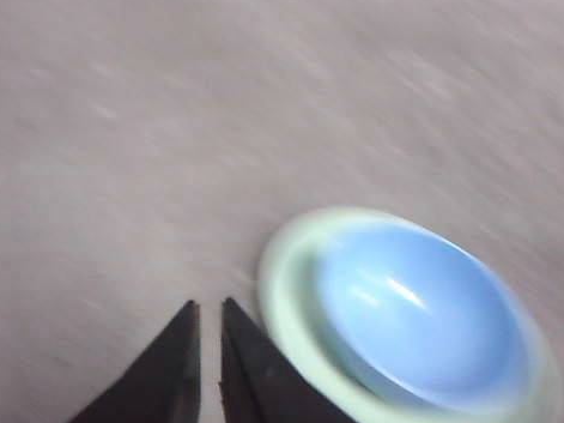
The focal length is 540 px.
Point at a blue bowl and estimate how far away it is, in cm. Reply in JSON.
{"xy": [424, 325], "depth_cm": 41.2}
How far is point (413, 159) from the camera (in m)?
0.578
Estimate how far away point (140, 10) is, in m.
0.713
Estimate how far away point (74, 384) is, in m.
0.348
